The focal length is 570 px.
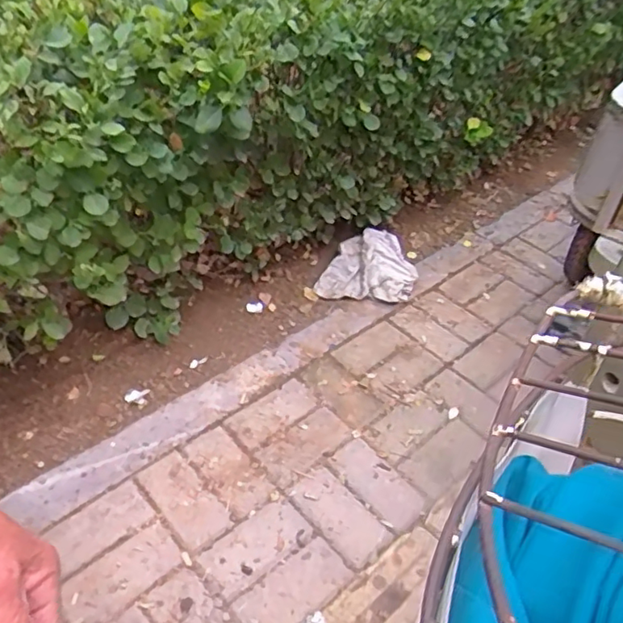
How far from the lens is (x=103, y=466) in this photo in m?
1.096

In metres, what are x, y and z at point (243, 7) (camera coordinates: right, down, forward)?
(-0.136, -0.604, 1.141)

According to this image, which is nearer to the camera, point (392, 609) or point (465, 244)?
point (392, 609)

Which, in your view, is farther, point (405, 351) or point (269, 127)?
point (405, 351)

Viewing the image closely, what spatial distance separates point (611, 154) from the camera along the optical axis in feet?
3.748

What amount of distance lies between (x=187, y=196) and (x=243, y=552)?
702 millimetres

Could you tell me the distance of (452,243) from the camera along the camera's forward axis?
1805mm

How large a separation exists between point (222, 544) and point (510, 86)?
1798 millimetres

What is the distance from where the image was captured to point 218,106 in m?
1.016

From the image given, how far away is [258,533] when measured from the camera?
101.3 centimetres

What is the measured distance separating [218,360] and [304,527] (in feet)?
1.510

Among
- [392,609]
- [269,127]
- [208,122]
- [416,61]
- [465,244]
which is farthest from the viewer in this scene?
[465,244]

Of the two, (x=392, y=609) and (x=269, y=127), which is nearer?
(x=392, y=609)

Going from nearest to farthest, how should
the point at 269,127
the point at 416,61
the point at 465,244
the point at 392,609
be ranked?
the point at 392,609 → the point at 269,127 → the point at 416,61 → the point at 465,244

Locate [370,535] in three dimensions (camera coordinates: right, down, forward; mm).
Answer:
(105, 402, 1029)

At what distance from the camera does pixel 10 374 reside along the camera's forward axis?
47.92 inches

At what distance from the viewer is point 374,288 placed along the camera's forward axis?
152.2 cm

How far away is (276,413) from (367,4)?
91.4cm

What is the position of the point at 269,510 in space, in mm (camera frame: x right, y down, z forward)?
(-77, 364, 1049)

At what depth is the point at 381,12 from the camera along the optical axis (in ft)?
3.964

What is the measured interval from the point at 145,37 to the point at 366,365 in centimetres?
81.1

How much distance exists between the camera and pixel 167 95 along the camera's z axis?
101.6 centimetres

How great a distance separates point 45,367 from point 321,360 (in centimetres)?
61.0
